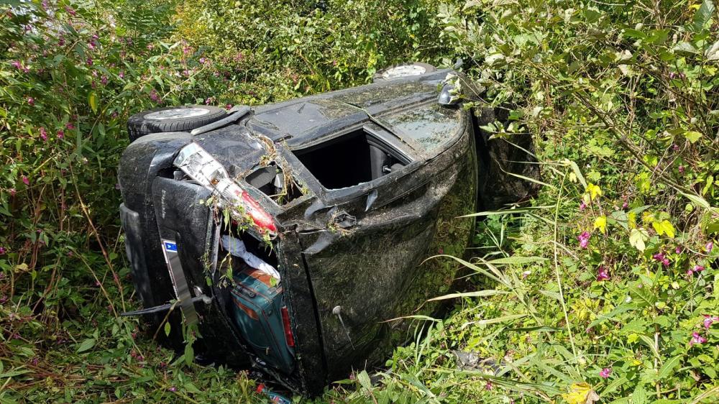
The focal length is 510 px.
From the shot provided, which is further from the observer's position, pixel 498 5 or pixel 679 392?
pixel 498 5

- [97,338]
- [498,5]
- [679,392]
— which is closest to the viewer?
[679,392]

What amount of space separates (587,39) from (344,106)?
5.62 ft

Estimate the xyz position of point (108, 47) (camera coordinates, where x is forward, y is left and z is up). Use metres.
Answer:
(4.14, 2.03, 1.25)

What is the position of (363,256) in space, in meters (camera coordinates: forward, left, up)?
(2.82, -0.02, -0.30)

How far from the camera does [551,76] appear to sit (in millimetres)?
2656

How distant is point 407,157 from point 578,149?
2.12 m

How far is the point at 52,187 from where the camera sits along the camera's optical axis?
3.50 m

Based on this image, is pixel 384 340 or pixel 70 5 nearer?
pixel 384 340

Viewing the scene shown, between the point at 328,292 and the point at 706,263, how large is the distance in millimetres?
1983

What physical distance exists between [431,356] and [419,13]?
3.95m

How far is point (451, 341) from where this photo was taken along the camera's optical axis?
342cm

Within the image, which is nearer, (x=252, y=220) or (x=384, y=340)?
(x=252, y=220)

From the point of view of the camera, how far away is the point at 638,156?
9.14 feet

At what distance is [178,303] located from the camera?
2852 millimetres

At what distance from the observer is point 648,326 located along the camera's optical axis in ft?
8.15

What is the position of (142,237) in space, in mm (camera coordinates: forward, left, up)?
(2881, 1220, -200)

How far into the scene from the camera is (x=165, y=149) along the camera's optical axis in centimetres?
287

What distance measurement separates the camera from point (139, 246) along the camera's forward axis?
2.90 m

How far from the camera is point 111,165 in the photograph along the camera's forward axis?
12.7 ft

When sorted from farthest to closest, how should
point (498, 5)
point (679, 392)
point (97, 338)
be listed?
point (97, 338)
point (498, 5)
point (679, 392)

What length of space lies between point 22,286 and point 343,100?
2.53m

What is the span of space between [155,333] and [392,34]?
425 cm
